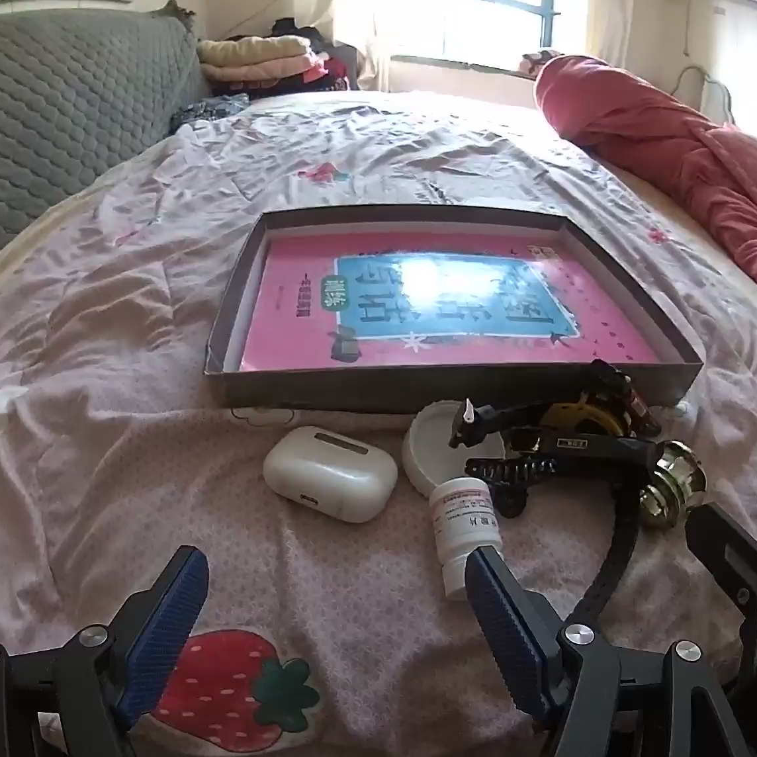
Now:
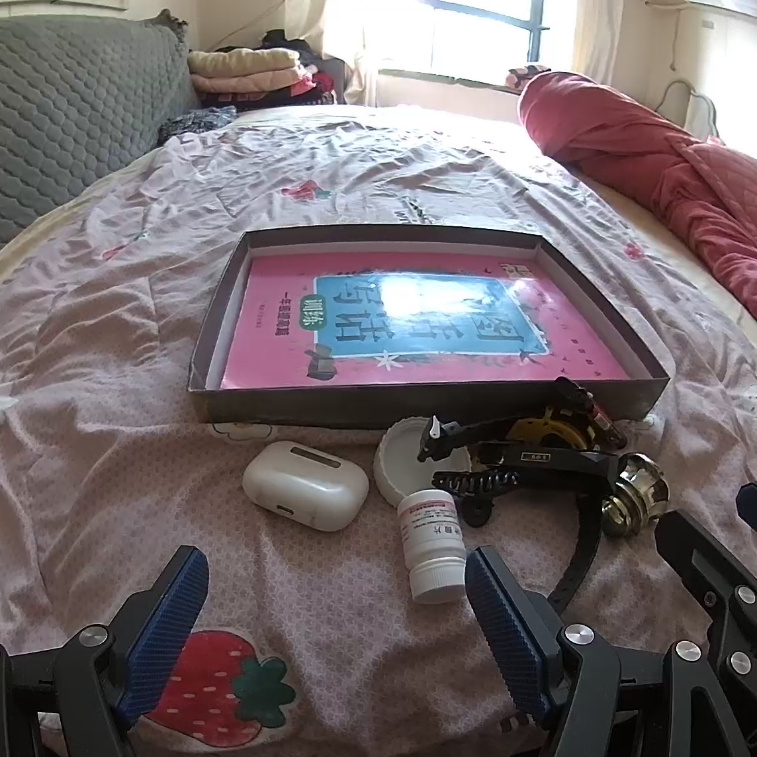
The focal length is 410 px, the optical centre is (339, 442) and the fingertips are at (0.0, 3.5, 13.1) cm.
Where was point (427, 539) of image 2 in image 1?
[462, 532]
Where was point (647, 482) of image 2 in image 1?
[685, 471]
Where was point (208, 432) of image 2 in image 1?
[227, 418]
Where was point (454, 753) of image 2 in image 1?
[484, 756]
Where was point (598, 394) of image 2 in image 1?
[634, 378]
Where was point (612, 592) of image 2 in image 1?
[649, 587]
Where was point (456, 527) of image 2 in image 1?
[492, 518]
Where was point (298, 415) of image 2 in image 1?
[322, 398]
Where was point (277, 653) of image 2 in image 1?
[300, 654]
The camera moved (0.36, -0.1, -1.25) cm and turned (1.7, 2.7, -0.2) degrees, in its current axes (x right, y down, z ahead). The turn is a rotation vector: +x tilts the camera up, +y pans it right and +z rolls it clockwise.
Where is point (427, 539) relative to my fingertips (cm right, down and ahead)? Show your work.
Match in image 1: (462, 532)
Lens distortion: too large to triangulate
Estimated depth ~ 16.4 cm
Right of the camera = (x - centre x) * depth / focal length = (427 - 339) * 16.4 / 410 = 3.5 cm
Down from the camera = (y - centre y) * depth / focal length = (539 - 442) * 16.4 / 410 = 3.9 cm
Offset = (right, down, depth) - fingertips = (3.5, 3.9, 16.4) - (0.0, 3.5, 13.1) = (3.5, 0.4, 3.3) cm
Between the fingers? no
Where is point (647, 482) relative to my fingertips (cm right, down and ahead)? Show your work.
Match in image 1: (685, 471)
Lens distortion: too large to triangulate
Estimated depth ~ 17.2 cm
Right of the camera ~ 16.4 cm
Down from the camera ~ 2.1 cm
Offset = (right, down, depth) - fingertips = (16.4, 2.1, 17.2) - (0.0, 3.5, 13.1) = (16.4, -1.4, 4.1) cm
Between the fingers? no
